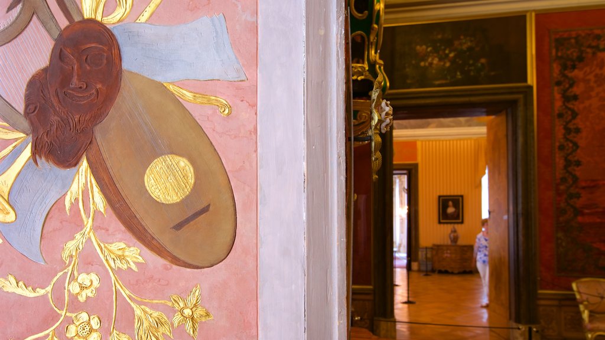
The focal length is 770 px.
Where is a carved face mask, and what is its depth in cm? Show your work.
Pixel: (85, 73)
Edges: (80, 131), (87, 20)
Apparent span = sqrt((87 - 80)**2 + (131 - 20)**2) = 111 px
Actual span ~ 22.0 cm
Distance from the camera = focal length * actual span / apparent span = 770 * 22.0 / 111 = 152.6 cm
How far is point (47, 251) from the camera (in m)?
1.51
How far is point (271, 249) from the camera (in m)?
1.47
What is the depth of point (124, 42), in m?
1.51
